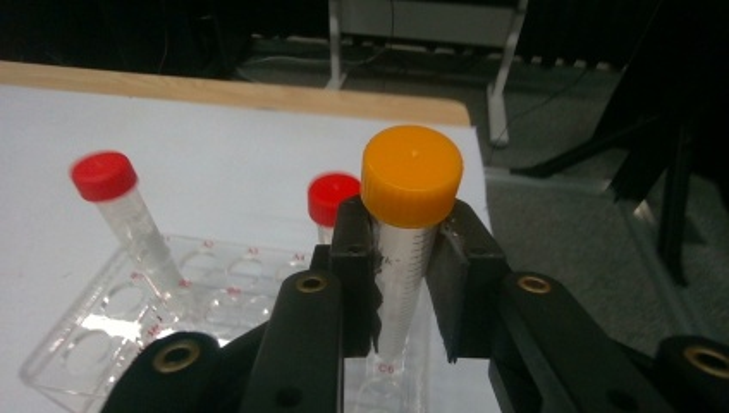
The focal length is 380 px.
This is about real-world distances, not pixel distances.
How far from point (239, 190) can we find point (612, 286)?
41.66 inches

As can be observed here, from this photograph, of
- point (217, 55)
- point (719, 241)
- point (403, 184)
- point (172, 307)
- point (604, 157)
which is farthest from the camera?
point (217, 55)

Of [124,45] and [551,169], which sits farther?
[124,45]

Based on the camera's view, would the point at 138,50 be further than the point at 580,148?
Yes

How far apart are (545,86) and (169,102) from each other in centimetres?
185.6

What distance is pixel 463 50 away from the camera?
2030mm

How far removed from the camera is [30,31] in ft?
4.133

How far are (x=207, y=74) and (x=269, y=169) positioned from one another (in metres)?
1.504

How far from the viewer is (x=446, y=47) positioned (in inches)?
80.01

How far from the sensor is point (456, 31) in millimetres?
1572

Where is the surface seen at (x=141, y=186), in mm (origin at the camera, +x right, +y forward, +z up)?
(-195, 326, 17)

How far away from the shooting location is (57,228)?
0.289 meters

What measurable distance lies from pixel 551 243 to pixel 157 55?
157.1 centimetres

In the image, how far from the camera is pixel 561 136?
1511 millimetres

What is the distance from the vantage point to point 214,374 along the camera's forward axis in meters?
0.053

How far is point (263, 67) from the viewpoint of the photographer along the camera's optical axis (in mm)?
1899

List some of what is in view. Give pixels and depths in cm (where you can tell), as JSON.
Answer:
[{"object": "orange-capped tube", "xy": [404, 250], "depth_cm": 7.9}, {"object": "clear rack", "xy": [110, 336]}]

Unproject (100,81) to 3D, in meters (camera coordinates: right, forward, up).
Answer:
(-0.359, 0.505, 0.169)
